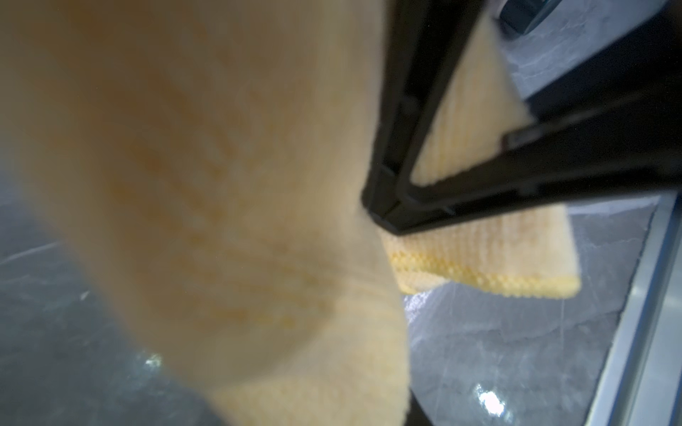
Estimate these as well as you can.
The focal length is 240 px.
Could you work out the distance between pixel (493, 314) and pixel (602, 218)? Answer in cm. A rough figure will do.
Around 9 cm, point to point.
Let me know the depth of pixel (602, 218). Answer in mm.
136 mm.
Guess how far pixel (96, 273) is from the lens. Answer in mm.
Depth: 93 mm.
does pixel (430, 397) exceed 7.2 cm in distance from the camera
Yes.
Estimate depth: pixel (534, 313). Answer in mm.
The camera is 117 mm from pixel (534, 313).
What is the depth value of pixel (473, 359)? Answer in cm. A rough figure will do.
Roughly 11 cm.
